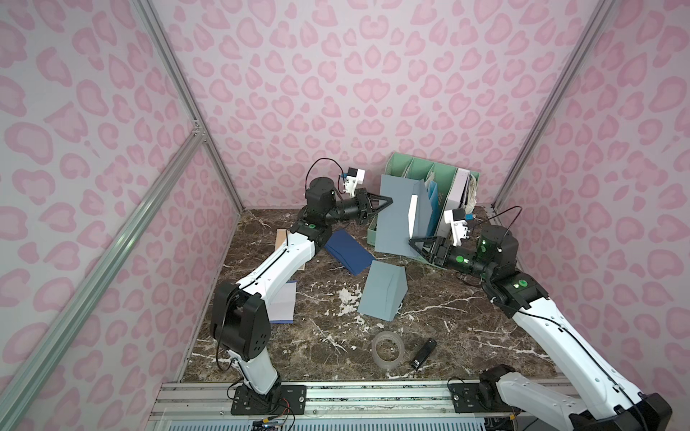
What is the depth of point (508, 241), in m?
0.515
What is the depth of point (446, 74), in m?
0.858
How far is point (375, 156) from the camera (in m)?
1.082
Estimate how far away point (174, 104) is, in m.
0.845
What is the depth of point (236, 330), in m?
0.480
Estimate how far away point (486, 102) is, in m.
0.922
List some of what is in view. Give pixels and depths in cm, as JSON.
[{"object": "small black stapler", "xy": [423, 355], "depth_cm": 79.6}, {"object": "clear tape roll", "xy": [390, 334], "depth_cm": 82.7}]
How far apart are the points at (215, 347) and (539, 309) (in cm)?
88.3
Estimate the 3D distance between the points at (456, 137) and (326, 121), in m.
0.494
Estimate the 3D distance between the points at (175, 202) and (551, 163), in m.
1.272
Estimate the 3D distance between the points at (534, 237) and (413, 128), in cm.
62.8
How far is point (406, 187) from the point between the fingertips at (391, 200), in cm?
6.2
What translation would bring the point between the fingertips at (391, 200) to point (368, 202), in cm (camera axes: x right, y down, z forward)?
-6.3, 0.8, -3.3
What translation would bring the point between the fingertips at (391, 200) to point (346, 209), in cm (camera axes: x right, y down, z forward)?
-11.9, 2.7, -4.8
